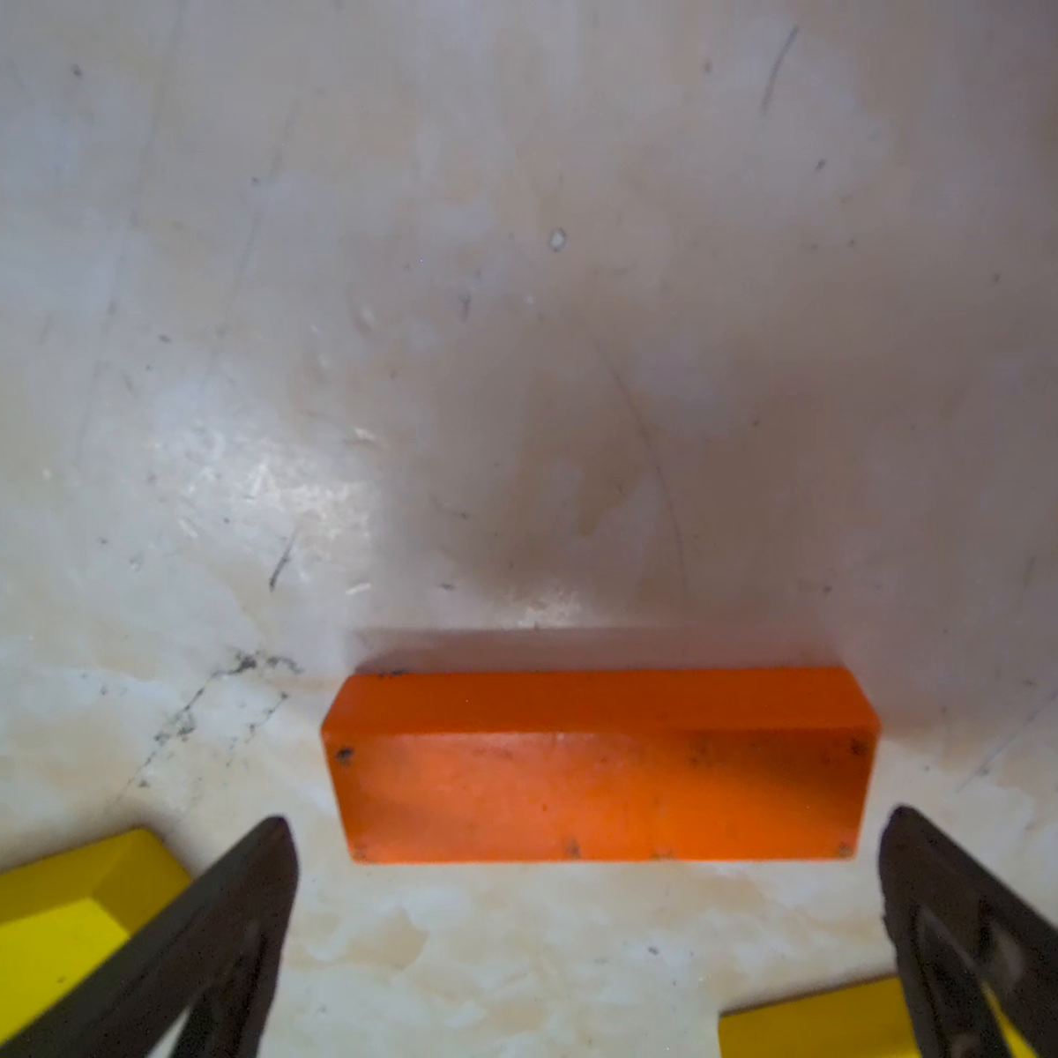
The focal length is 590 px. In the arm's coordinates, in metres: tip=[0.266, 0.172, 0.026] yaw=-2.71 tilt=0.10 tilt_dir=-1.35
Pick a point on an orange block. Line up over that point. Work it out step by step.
Orange block: at (596, 768)
Going straight down, the gripper lands at: (575, 828)
Gap right in the image ≈ 0.003 m
Gap up in the image ≈ 0.013 m
Image right, in the arm's axes = (cos(yaw), sin(yaw)) = (cos(-2.71), sin(-2.71)) = (-0.908, -0.418)
Image up, in the arm's axes = (-sin(yaw), cos(yaw)) = (0.418, -0.908)
Move = gap right × image right + gap up × image up = 0.003 × (-0.908, -0.418) + 0.013 × (0.418, -0.908) = (0.003, -0.013) m
Goal = tip + move = (0.266, 0.172) + (0.003, -0.013) = (0.269, 0.159) m
Distance to move = √(0.003² + (-0.013)²) = 0.013 m
Lined up already (within 0.02 m)? 0.013 < 0.02, so yes
